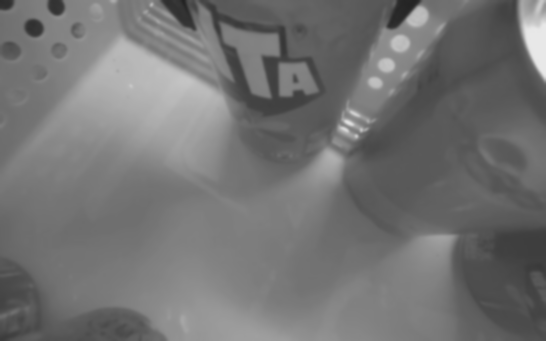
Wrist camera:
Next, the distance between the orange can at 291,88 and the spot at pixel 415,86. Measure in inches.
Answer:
around 1.5 inches
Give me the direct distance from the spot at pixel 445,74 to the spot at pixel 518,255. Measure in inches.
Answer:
around 3.7 inches
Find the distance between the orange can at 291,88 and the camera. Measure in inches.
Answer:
around 3.1 inches
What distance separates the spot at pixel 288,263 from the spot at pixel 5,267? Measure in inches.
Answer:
around 5.1 inches
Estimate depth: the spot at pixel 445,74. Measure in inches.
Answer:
around 2.4 inches
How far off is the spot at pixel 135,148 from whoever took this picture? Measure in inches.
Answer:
around 6.2 inches
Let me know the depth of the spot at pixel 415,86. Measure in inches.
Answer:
around 2.9 inches
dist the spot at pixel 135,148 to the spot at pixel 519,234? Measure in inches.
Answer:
around 7.8 inches
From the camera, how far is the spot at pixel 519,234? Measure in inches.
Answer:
around 4.2 inches
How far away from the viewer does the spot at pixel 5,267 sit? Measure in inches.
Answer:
around 5.1 inches
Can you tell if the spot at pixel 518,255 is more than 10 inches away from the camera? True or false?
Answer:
false
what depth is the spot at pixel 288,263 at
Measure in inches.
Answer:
around 5.7 inches
